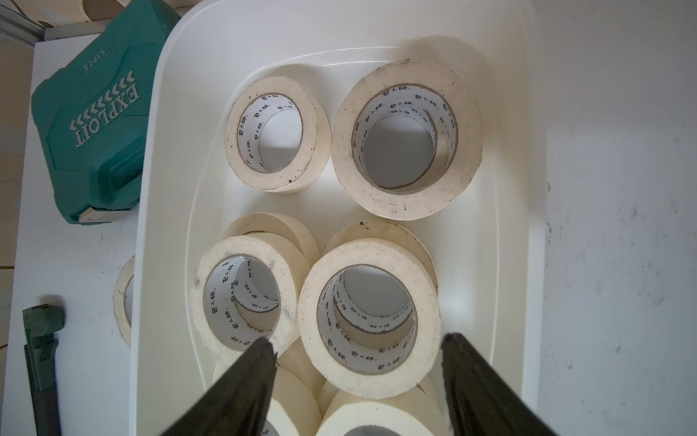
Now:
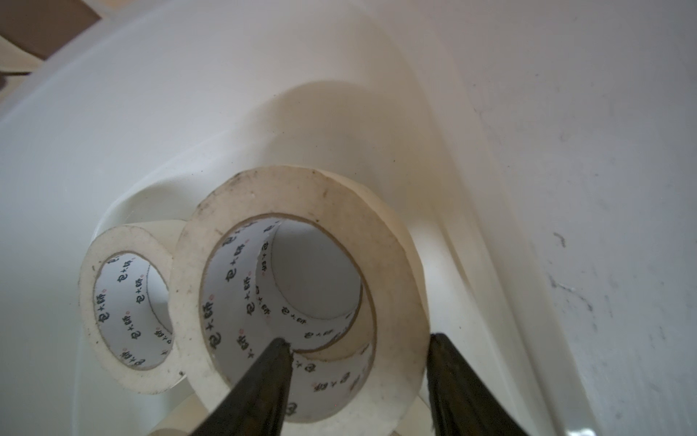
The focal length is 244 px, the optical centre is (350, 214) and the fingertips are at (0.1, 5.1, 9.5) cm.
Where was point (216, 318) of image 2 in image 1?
[357, 134]
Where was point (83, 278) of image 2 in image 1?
[238, 102]
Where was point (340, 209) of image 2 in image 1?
[458, 92]
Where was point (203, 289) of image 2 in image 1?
[361, 113]
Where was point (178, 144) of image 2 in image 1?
[332, 44]
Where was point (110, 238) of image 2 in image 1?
[271, 82]
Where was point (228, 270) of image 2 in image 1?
[368, 115]
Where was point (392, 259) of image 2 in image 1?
[476, 124]
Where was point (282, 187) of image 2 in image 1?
[431, 73]
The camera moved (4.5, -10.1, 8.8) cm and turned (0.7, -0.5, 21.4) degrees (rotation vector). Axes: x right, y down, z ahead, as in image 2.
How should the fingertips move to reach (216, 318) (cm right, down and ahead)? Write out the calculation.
In image 1: (357, 134)
Lens distortion: small, but non-square pixels can throw off triangulation
Depth ~ 11.4 cm
Right of the camera ~ -6.3 cm
Down from the camera ~ 4.5 cm
Offset = (right, down, depth) - fingertips = (-6.3, 4.5, 11.4) - (0.1, 5.1, 9.5) = (-6.4, -0.6, 1.9) cm
Between the fingers? no
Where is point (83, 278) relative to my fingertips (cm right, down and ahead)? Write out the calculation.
In image 1: (238, 102)
Lens distortion: small
With the camera's turn undone = (238, 102) rotated by (-0.7, 0.5, -21.4) degrees = (209, 154)
Shift in x = 209 - 83 = 126 px
Pixels from centre = 209 - 350 = -141 px
Depth = (focal length * move right - pixels from centre * move ahead) / shift = (244 * 4.5 - (-141) * 8.8) / 126 = (1098 - (-1240.8)) / 126 = 2338.8 / 126 = 18.6 cm
Right of the camera ~ -20.5 cm
Down from the camera ~ 4.6 cm
Offset = (right, down, depth) - fingertips = (-20.5, 4.6, 18.6) - (0.1, 5.1, 9.5) = (-20.6, -0.5, 9.1) cm
Between the fingers? no
